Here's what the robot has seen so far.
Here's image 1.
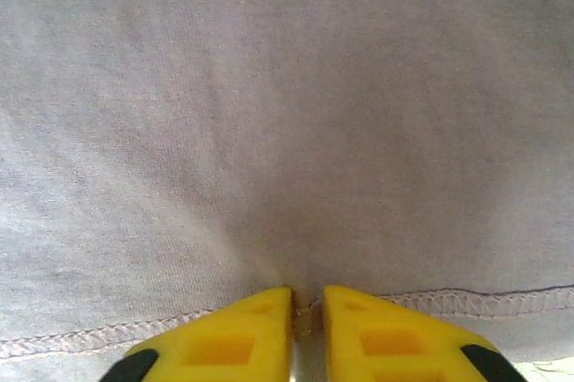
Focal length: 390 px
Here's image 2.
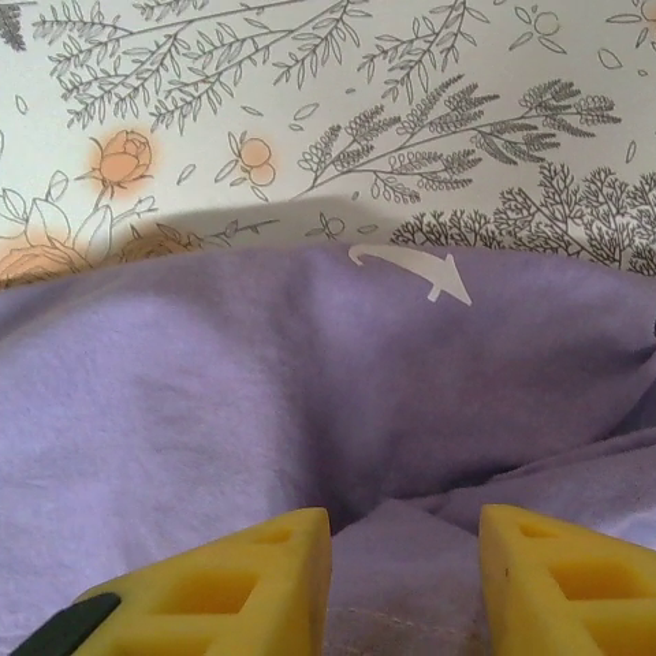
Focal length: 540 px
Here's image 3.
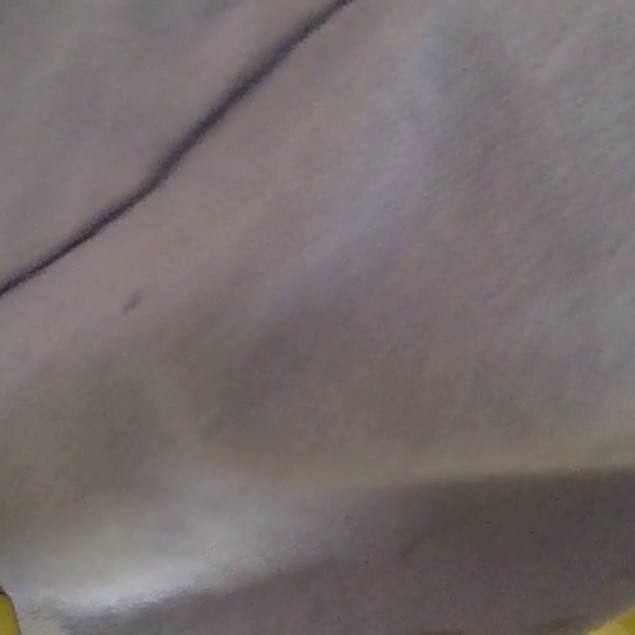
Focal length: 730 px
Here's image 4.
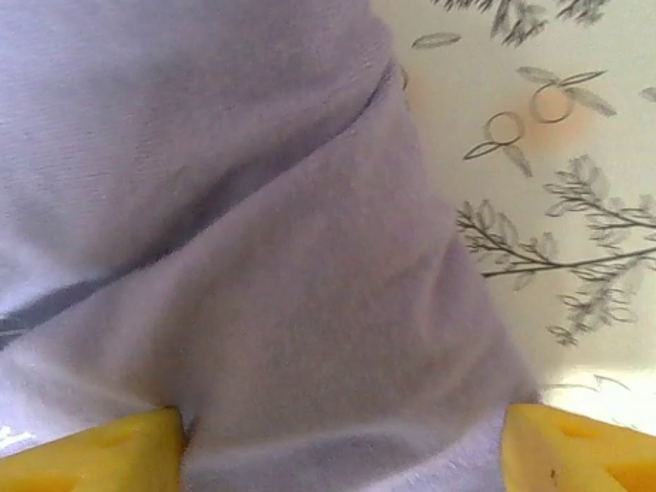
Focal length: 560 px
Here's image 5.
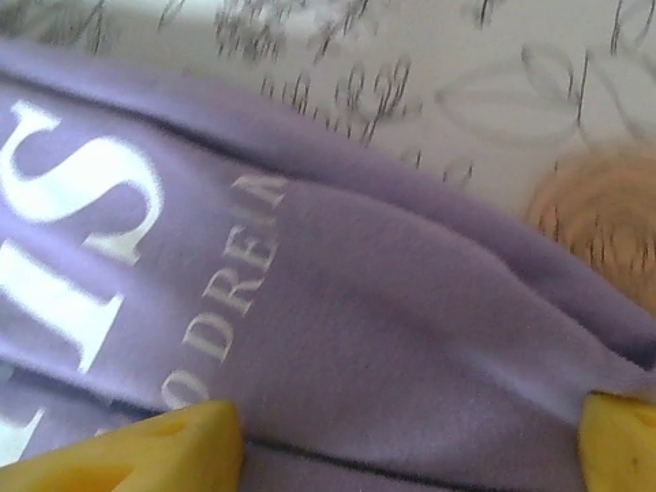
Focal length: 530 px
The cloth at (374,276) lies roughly 3 centimetres from the fingertips.
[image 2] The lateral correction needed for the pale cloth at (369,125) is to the left.
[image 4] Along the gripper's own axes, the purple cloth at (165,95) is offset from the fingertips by 3 centimetres to the left, 5 centimetres up and 3 centimetres forward.
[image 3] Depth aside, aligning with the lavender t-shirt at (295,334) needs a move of 0 centimetres to the right and 4 centimetres up.
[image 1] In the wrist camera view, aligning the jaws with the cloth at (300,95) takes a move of 0 centimetres to the left and 5 centimetres up.
